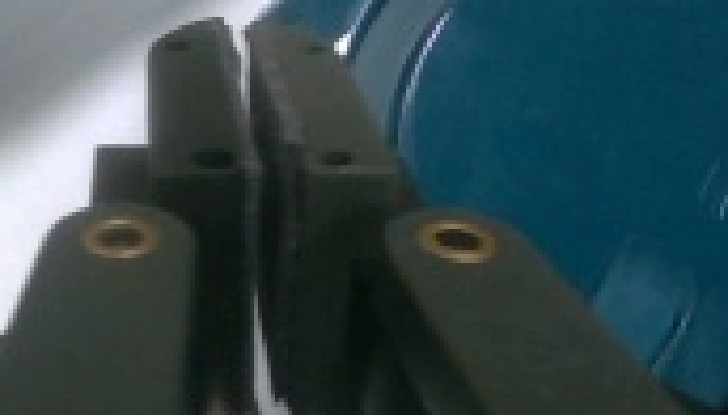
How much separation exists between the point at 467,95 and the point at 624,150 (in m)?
0.03

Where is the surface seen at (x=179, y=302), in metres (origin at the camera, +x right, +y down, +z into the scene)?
(-0.014, 0.007, 0.070)

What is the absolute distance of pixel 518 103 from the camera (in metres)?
0.16

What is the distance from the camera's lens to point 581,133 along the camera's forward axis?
0.16m

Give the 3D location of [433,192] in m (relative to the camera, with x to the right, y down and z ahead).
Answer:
(0.010, -0.003, 0.148)

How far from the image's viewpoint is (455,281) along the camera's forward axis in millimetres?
77

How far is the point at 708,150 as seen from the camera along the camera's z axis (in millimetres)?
169

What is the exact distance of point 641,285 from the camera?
149 millimetres

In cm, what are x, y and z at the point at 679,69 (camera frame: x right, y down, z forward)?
(5.5, -2.5, 17.6)

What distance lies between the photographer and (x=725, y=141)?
0.17 meters

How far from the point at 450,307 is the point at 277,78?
1.71 inches

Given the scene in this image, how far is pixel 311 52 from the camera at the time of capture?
0.12 m

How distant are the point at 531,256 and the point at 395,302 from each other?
12 millimetres

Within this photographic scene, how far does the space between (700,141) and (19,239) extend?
0.14m

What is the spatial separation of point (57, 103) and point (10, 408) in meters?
0.17

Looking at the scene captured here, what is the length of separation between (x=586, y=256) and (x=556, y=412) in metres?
0.09

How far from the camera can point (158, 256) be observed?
0.08 m

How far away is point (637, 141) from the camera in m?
0.17
